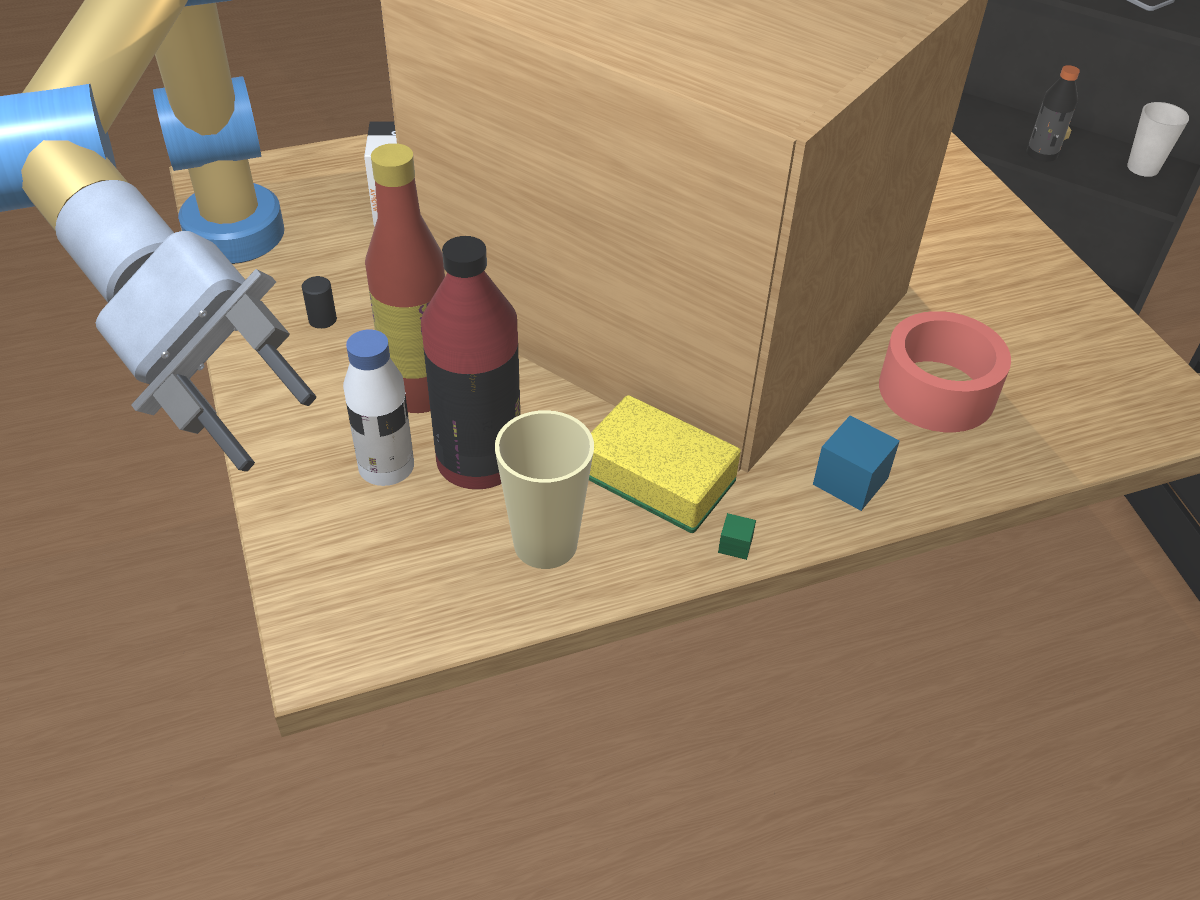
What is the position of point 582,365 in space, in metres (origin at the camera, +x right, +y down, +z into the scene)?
(-0.015, -0.071, 0.993)

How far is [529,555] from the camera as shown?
869mm

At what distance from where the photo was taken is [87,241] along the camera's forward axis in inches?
28.17

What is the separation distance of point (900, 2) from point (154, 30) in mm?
533

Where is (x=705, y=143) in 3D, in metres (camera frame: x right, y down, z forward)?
(0.069, -0.201, 0.772)

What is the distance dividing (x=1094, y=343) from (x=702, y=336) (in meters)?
0.42

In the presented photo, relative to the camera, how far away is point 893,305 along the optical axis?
1094 millimetres

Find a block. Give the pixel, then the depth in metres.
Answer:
(736, 536), 0.876 metres

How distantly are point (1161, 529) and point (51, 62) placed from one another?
1.80m

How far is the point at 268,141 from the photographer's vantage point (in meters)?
2.76

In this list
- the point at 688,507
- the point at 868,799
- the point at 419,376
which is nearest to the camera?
the point at 688,507

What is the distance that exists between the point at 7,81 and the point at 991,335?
9.004ft

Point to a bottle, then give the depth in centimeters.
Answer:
(470,366), 83.5 centimeters

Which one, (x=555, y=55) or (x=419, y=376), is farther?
(x=419, y=376)

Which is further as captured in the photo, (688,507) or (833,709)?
(833,709)

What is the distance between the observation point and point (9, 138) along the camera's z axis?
29.03 inches

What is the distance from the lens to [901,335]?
3.277 feet

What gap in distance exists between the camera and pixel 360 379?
85.7 centimetres

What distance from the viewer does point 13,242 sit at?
8.105 feet
